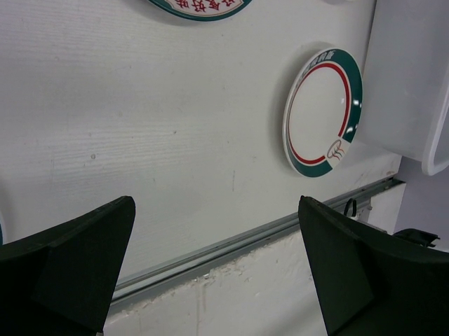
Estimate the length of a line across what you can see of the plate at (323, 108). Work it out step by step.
Real span ~ 19.2 cm
Edges: (306, 175), (338, 49)
Span in the image = sqrt((338 - 306)**2 + (175 - 49)**2) = 130 px
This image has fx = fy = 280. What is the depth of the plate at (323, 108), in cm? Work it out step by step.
Depth = focal length * real span / span in the image = 280 * 19.2 / 130 = 41.4 cm
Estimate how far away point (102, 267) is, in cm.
11.1
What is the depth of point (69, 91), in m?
0.22
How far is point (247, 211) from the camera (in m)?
0.40
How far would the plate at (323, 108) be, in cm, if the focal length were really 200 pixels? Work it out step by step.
Depth = focal length * real span / span in the image = 200 * 19.2 / 130 = 29.5 cm
